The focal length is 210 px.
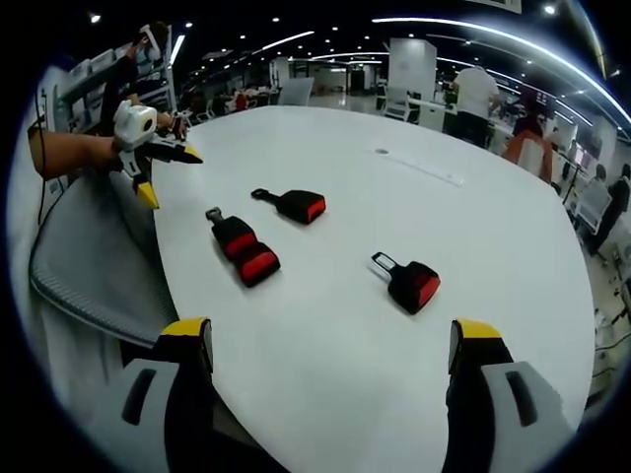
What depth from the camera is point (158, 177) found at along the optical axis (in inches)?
22.32

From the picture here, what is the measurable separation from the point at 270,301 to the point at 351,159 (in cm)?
49.1

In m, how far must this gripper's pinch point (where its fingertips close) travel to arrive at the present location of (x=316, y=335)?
0.089

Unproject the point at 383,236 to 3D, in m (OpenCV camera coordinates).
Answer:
(0.097, -0.001, 0.326)

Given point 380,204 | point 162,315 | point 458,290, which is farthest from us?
point 380,204

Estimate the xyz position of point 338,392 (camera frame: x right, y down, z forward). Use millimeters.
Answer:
(15, 145, 155)

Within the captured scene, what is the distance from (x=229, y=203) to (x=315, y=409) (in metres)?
0.395

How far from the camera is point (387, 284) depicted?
254mm

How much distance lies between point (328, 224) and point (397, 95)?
12.082ft

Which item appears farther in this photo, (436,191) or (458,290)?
(436,191)

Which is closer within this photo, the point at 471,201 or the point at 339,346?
the point at 339,346

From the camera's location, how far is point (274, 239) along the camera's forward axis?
319mm

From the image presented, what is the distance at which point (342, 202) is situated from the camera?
1.322 feet

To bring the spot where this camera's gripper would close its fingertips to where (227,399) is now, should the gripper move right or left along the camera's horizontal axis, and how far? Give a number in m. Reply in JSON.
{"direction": "left", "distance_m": 0.096}

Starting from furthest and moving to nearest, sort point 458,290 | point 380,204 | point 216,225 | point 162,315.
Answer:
point 380,204 > point 216,225 > point 458,290 > point 162,315

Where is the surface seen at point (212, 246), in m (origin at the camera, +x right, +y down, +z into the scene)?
(-0.178, 0.017, 0.307)

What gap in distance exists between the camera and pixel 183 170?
1.901 feet

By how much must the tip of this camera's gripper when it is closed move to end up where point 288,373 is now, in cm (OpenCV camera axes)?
(-3.7, 7.1, 4.4)

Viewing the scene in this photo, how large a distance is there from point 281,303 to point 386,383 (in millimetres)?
148

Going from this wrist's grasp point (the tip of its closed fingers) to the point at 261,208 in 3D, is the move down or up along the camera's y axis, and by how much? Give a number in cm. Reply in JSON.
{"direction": "up", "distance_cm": 11.5}

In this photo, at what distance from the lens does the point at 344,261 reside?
0.285m

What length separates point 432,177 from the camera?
1.729 feet

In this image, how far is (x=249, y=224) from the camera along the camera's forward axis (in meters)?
0.349

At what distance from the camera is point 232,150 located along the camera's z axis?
67.6 centimetres

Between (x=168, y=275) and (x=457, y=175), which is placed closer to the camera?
(x=168, y=275)

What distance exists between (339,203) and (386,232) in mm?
113

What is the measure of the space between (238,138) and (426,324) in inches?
37.12
